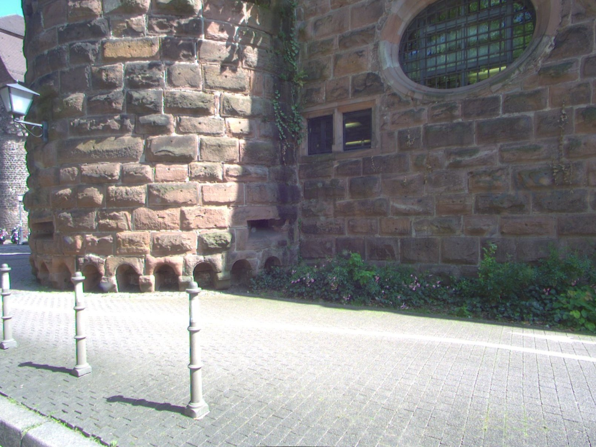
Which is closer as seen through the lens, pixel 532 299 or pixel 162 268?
pixel 532 299

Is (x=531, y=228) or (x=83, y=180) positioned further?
(x=83, y=180)

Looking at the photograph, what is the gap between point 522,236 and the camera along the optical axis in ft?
19.9

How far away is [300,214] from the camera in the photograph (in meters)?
8.14

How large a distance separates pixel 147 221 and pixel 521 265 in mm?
6449

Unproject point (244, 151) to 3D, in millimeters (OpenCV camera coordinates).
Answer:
(-1053, -1365, 7220)

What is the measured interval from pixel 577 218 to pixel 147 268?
7.21 metres

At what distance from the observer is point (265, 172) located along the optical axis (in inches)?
290

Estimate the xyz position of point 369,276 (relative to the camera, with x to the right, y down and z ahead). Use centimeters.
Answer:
(117, 83, 602)

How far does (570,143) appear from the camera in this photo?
18.8 feet

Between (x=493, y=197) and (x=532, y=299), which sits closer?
(x=532, y=299)

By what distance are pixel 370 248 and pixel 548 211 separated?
2983 millimetres

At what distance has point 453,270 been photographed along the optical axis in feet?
21.4

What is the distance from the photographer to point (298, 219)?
26.5 ft

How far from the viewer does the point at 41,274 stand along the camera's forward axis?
7.63 meters

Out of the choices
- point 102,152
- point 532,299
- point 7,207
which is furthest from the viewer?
point 7,207

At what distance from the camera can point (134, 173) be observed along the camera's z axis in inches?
258

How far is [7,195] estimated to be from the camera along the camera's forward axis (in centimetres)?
3463

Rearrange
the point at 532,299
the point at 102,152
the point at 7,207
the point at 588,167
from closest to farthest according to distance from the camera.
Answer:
the point at 532,299
the point at 588,167
the point at 102,152
the point at 7,207

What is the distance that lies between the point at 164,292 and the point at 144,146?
2619 millimetres

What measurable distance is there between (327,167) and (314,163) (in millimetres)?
318

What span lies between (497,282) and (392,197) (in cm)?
242

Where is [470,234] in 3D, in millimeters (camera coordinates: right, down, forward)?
(3011, 182, 6455)
